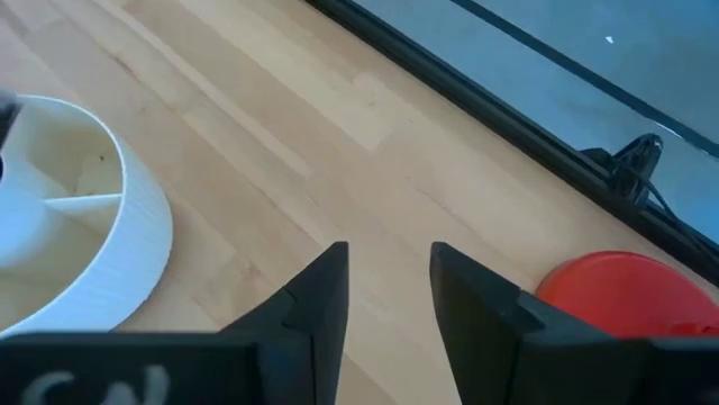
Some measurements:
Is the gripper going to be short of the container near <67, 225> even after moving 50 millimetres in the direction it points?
Yes.
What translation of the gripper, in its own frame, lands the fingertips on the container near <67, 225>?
18.7 centimetres left, 3.4 centimetres down, 10.4 centimetres forward.
